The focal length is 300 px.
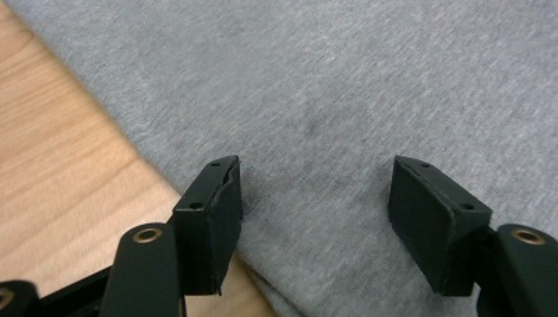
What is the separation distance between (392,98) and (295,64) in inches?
1.59

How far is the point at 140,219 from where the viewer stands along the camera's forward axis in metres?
0.111

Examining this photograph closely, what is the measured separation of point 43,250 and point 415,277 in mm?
123

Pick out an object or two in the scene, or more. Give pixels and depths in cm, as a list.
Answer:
- grey cloth (339, 85): 11.5 cm

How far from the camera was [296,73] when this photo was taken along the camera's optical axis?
0.120m

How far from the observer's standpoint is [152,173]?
111 millimetres

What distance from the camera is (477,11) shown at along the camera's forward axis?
0.133 metres

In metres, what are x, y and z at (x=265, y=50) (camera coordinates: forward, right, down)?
(0.129, -0.005, -0.045)

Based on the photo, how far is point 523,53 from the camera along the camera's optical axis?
120 mm

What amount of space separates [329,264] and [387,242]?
0.018 metres

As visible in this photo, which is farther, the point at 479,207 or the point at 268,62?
the point at 268,62

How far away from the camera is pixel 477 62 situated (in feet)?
0.391

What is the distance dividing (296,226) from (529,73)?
0.357 feet

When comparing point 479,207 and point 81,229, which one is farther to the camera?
point 81,229

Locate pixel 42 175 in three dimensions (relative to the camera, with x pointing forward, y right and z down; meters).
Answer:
(0.120, -0.092, 0.007)

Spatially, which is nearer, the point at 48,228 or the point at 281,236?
the point at 281,236

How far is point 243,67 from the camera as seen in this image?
0.124 metres

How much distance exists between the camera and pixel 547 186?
0.093m
